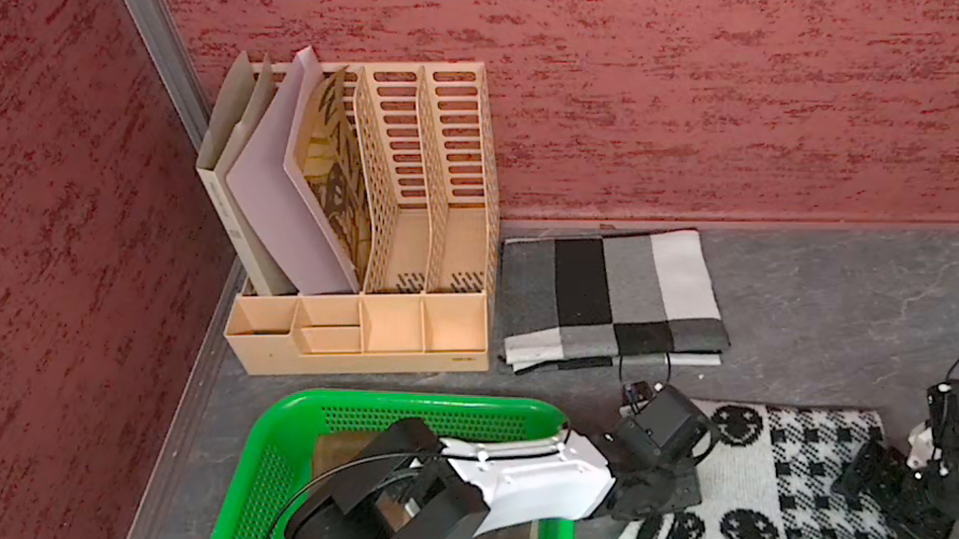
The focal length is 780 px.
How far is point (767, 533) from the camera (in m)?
0.866
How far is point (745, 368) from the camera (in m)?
1.065
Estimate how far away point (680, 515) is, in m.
0.873
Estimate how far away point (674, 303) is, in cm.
111.0
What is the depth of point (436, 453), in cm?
54.0
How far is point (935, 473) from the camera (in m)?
0.713
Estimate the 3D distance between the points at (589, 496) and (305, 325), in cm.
54.4
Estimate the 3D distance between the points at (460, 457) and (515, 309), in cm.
56.9
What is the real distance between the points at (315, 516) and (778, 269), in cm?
83.3
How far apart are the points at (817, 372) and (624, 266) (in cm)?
31.3
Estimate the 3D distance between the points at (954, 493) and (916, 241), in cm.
61.0
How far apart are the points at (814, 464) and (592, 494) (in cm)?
38.6
